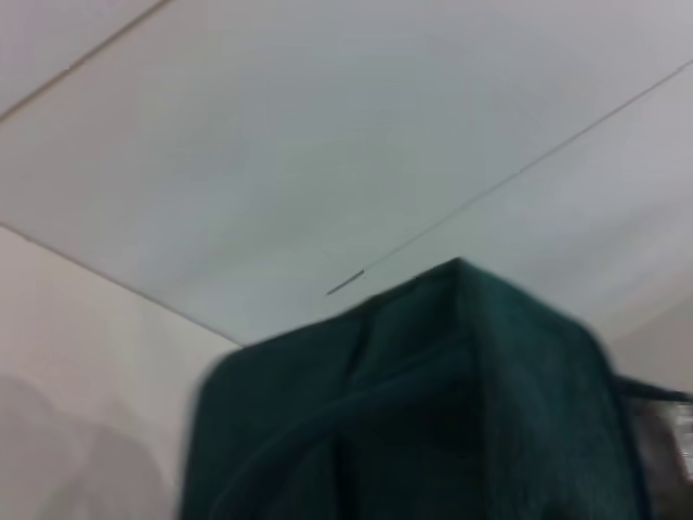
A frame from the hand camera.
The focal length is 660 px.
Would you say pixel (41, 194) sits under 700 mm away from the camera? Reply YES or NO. YES
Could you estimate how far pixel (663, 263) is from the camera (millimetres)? The camera is 1149 mm from pixel (663, 263).
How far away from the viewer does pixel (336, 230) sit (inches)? Looks like 22.9 in.
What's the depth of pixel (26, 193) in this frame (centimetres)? It's roughly 39.1 cm from the lens.
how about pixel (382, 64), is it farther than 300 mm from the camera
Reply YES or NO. YES
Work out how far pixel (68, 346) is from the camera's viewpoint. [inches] It's 15.5 in away.
